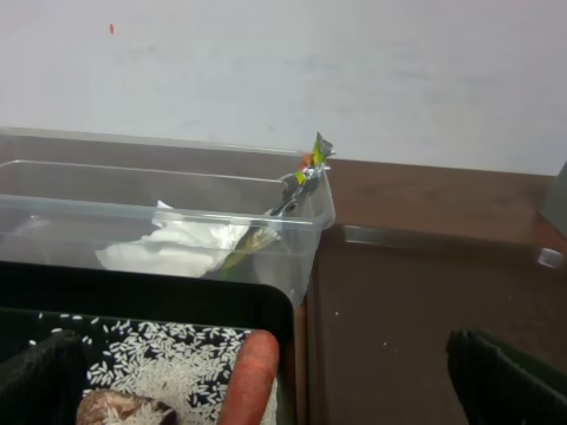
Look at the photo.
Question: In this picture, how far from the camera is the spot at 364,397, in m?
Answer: 0.264

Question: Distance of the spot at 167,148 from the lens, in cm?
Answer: 37.3

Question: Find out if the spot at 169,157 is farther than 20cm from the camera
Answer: yes

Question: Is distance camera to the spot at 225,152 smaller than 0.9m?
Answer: yes

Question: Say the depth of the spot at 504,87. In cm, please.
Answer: 58.0

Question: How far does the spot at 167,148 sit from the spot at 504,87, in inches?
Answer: 19.9

